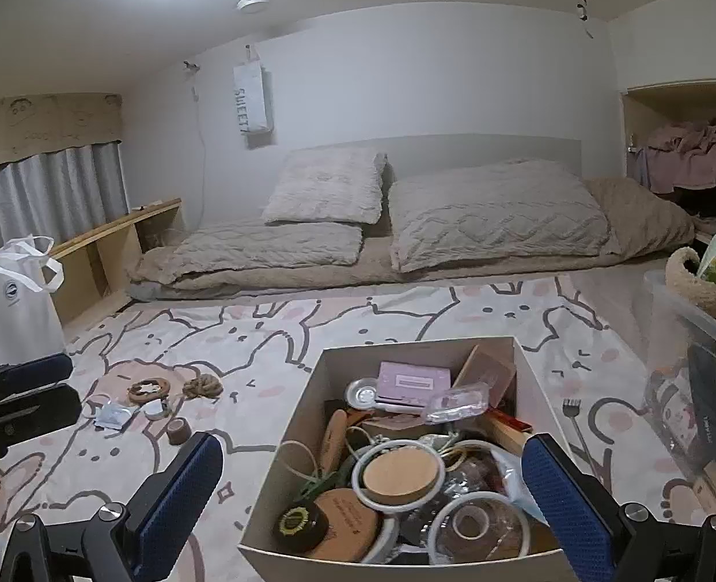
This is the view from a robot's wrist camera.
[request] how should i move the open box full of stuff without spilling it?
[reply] hold it by both sides and keep it level, since it's open on top and pretty full.
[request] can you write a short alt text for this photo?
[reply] a robot gripper reaches toward an open box of assorted small items on a bed with a cartoon-print cover and fluffy pillows.
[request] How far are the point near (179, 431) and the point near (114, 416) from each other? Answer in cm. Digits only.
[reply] 19.7
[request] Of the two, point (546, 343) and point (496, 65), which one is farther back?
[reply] point (496, 65)
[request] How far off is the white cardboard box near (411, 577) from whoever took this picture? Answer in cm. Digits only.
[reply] 17.4
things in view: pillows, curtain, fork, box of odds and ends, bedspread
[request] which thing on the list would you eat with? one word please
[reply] fork
